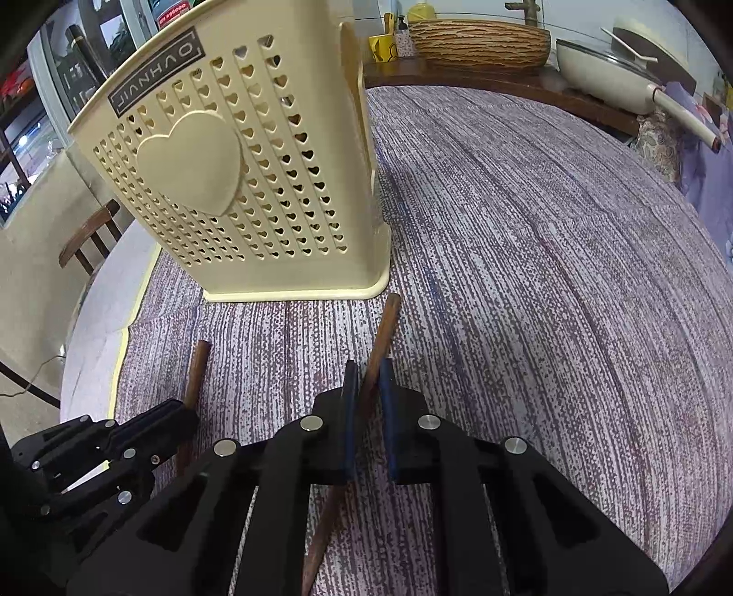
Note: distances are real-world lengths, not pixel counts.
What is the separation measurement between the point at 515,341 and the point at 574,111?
593 mm

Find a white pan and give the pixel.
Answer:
(604,74)

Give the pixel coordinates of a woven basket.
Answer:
[480,41]

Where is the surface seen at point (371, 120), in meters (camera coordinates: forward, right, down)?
(0.317, 0.006, -0.230)

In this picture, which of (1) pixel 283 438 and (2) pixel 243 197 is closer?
(1) pixel 283 438

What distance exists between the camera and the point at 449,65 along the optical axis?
19.04 inches

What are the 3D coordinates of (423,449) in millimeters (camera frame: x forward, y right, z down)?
(72, 16, 44)

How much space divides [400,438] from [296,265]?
9.9 centimetres

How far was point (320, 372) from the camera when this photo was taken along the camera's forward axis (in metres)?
0.136

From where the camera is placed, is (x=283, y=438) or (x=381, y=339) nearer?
(x=283, y=438)

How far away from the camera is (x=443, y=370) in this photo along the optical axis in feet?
0.411

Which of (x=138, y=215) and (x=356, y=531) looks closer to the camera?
(x=356, y=531)

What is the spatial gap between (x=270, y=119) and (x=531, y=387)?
15.0 cm

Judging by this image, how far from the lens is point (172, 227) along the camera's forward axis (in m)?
0.121

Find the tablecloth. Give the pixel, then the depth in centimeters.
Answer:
[549,274], 14.2 centimeters

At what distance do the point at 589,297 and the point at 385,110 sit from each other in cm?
34.8

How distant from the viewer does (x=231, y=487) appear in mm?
54

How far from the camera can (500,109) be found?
0.297m

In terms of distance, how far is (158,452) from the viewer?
0.091 metres

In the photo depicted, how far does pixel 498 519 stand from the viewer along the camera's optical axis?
0.052 m
